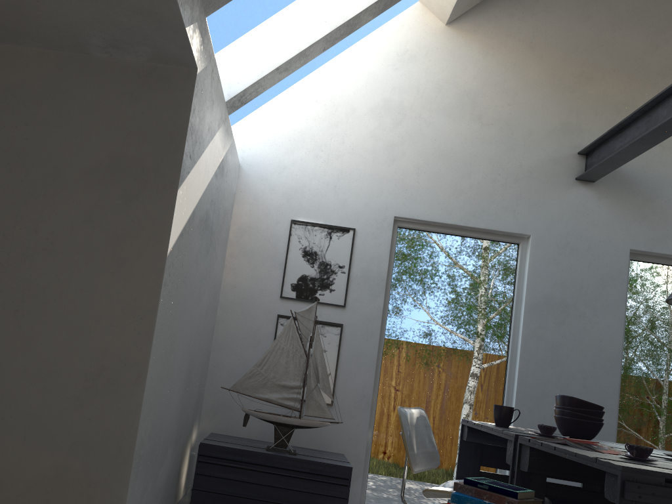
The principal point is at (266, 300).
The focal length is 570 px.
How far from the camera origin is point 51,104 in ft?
8.07

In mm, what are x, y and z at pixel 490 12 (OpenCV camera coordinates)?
(1721, -2170, 4322)

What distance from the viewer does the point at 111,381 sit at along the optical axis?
2317 mm

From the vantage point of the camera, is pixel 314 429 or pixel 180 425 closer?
pixel 180 425

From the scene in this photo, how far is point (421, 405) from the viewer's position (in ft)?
13.5

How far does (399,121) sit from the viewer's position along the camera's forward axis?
4.25 meters

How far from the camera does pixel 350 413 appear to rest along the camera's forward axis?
4.03 meters

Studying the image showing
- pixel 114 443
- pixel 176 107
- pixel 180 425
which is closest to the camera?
pixel 114 443

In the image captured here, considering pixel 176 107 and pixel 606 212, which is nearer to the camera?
pixel 176 107

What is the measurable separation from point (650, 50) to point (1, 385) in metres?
4.90

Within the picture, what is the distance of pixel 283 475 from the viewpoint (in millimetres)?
3389

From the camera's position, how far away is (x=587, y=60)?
4.25 m

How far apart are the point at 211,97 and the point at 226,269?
1543 mm

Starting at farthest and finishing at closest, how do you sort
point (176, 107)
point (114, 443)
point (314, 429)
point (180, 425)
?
point (314, 429) > point (180, 425) > point (176, 107) > point (114, 443)

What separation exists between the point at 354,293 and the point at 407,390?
2.58 ft

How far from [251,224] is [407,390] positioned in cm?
164

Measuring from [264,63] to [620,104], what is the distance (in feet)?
9.08

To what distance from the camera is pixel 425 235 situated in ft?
13.9

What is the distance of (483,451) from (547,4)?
3390 mm

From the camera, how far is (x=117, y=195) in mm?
2403

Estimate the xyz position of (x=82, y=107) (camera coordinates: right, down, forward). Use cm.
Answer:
(-77, -82, 245)

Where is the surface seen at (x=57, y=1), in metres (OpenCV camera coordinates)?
(-0.75, -1.10, 2.11)

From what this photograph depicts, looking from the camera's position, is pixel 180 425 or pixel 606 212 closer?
pixel 180 425
